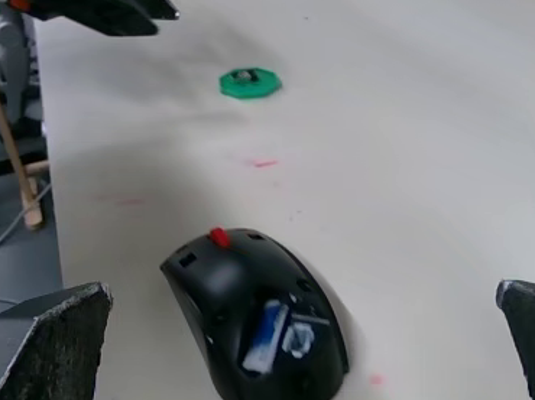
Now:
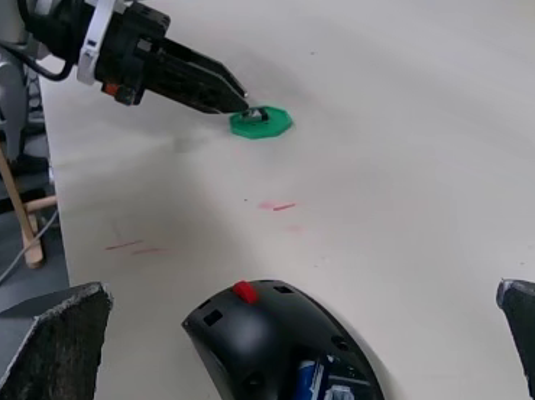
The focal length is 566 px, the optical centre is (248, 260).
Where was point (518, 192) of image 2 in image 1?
[492, 156]
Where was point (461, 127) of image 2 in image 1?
[445, 94]
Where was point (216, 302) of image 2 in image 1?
[192, 247]
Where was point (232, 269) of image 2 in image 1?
[210, 217]
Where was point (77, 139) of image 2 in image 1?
[70, 95]
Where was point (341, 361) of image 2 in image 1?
[304, 301]
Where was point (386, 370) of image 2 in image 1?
[349, 314]
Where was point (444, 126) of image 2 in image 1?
[428, 92]
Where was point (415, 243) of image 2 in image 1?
[388, 200]
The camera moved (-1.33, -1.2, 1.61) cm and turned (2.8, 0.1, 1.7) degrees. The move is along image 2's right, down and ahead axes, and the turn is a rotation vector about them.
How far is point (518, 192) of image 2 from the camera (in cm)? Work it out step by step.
Same point in image 1: (492, 156)
Lens distortion: small
Without the rotation = (492, 156) rotated by (-2.8, -0.1, -1.7) degrees = (486, 177)
Shift in x = 486 - 518 = -32 px
Pixels from centre = 486 - 248 = 238 px
Depth = (focal length * move right - pixels from centre * move ahead) / shift = (566 * (-1.33) - 238 * 1.61) / (-32) = (-752.78 - 383.18) / (-32) = -1135.96 / (-32) = 35.5 cm
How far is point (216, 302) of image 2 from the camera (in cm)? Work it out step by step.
Same point in image 1: (192, 247)
Lens distortion: small
Without the rotation = (192, 247) rotated by (-2.8, -0.1, -1.7) degrees = (191, 276)
Shift in y = 276 - 302 = -26 px
Pixels from centre = 276 - 260 = 16 px
Depth = (focal length * move down - pixels from centre * move ahead) / shift = (566 * (-1.2) - 16 * 1.61) / (-26) = (-679.2 - 25.76) / (-26) = -704.96 / (-26) = 27.1 cm
